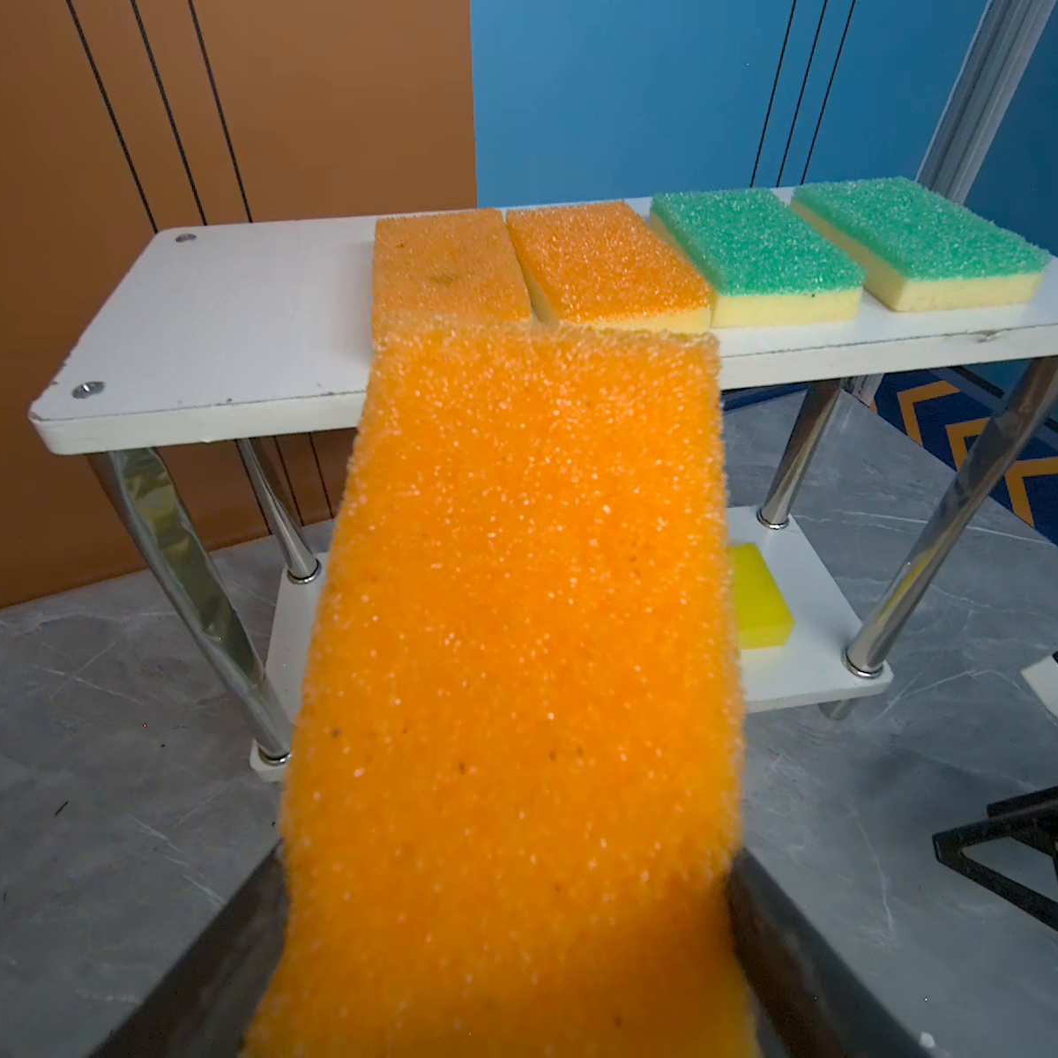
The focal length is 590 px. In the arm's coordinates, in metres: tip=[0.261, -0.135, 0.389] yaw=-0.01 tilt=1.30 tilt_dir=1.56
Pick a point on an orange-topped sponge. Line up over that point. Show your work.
Orange-topped sponge: at (515, 787)
Where the gripper would land: (503, 861)
Gap right in the picture ≈ 0.002 m
Gap up in the picture ≈ 0.003 m
Picture right, in the arm's axes = (cos(yaw), sin(yaw)) = (cos(-0.01), sin(-0.01)) = (1.000, -0.010)
Picture up, in the arm's axes = (-sin(yaw), cos(yaw)) = (0.010, 1.000)
Move = gap right × picture right + gap up × picture up = 0.002 × (1.000, -0.010) + 0.003 × (0.010, 1.000) = (0.002, 0.003) m
Goal = tip + move = (0.261, -0.135) + (0.002, 0.003) = (0.263, -0.132) m
Length of the move = √(0.002² + 0.003²) = 0.004 m
Lined up before moving (within 0.02 m)? 0.004 < 0.02, so yes
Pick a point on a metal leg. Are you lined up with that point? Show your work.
Metal leg: at (133, 472)
Where the gripper would land: (503, 861)
Gap right in the picture ≈ -0.161 m
Gap up in the picture ≈ 0.173 m
Picture right, in the arm's axes = (cos(yaw), sin(yaw)) = (cos(-0.01), sin(-0.01)) = (1.000, -0.010)
Picture up, in the arm's axes = (-sin(yaw), cos(yaw)) = (0.010, 1.000)
Move = gap right × picture right + gap up × picture up = -0.161 × (1.000, -0.010) + 0.173 × (0.010, 1.000) = (-0.159, 0.175) m
Goal = tip + move = (0.261, -0.135) + (-0.159, 0.175) = (0.102, 0.040) m
Length of the move = √((-0.159)² + 0.175²) = 0.236 m
Lined up (within 0.02 m)? 0.236 ≥ 0.02, so no
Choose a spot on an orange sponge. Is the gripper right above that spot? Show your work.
Orange sponge: at (444, 266)
Where the gripper would land: (503, 861)
Gap right in the picture ≈ -0.024 m
Gap up in the picture ≈ 0.240 m
Picture right, in the arm's axes = (cos(yaw), sin(yaw)) = (cos(-0.01), sin(-0.01)) = (1.000, -0.010)
Picture up, in the arm's axes = (-sin(yaw), cos(yaw)) = (0.010, 1.000)
Move = gap right × picture right + gap up × picture up = -0.024 × (1.000, -0.010) + 0.240 × (0.010, 1.000) = (-0.022, 0.240) m
Goal = tip + move = (0.261, -0.135) + (-0.022, 0.240) = (0.239, 0.105) m
Length of the move = √((-0.022)² + 0.240²) = 0.241 m
Lined up (within 0.02 m)? 0.241 ≥ 0.02, so no
